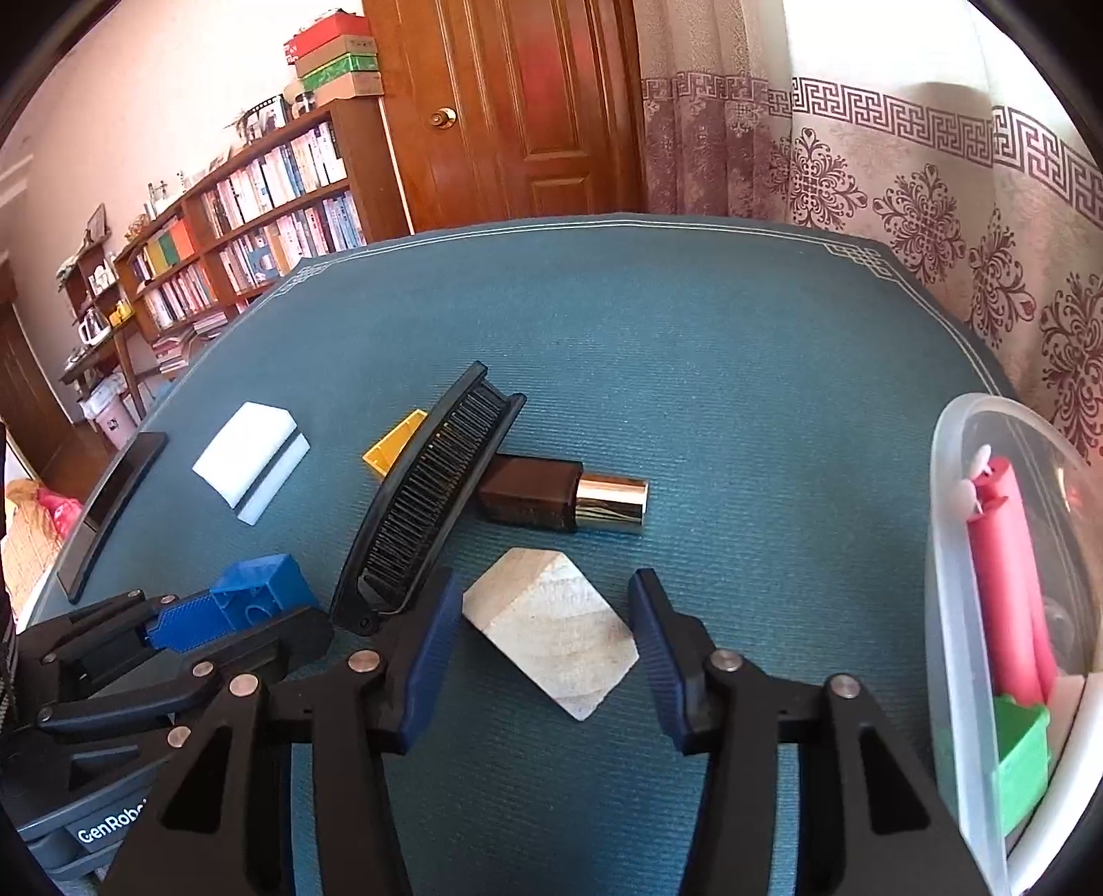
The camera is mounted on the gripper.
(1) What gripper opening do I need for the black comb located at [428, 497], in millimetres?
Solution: 28 mm wide.
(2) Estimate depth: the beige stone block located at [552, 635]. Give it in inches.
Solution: It's about 4.2 in away.
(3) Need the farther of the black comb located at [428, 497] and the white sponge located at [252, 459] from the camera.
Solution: The white sponge is farther.
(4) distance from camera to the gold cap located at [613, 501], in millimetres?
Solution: 134 mm or so.
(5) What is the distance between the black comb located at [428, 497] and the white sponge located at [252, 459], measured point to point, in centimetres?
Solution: roughly 11.1 cm
